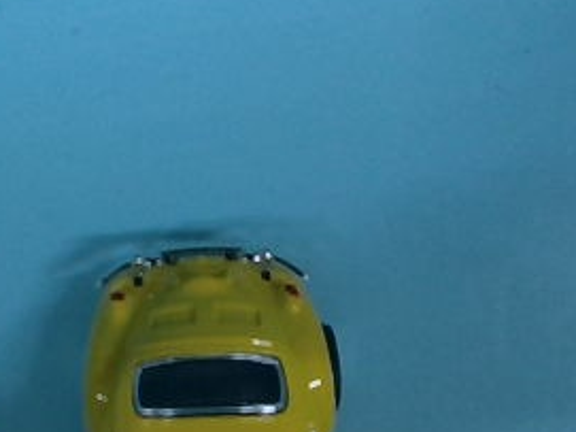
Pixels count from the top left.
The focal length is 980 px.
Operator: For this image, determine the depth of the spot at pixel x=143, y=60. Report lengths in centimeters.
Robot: 19.9
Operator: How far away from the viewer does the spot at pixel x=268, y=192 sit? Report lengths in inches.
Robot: 7.9
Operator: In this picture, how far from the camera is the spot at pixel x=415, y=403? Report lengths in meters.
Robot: 0.205
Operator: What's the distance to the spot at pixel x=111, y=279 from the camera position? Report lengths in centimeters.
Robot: 17.6
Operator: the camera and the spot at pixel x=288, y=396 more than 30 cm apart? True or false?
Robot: false
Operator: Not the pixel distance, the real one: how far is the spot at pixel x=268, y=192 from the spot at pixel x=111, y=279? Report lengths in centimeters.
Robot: 4.1
